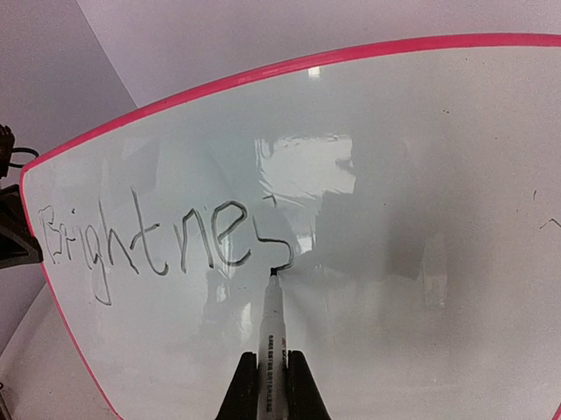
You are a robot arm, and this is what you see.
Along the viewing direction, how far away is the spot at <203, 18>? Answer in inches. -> 19.3
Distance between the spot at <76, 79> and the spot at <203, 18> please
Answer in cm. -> 37.6
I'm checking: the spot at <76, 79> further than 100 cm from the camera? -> No.
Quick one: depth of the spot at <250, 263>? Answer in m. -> 0.153
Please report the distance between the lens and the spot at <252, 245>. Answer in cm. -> 15.0
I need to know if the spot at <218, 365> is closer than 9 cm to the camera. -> No.
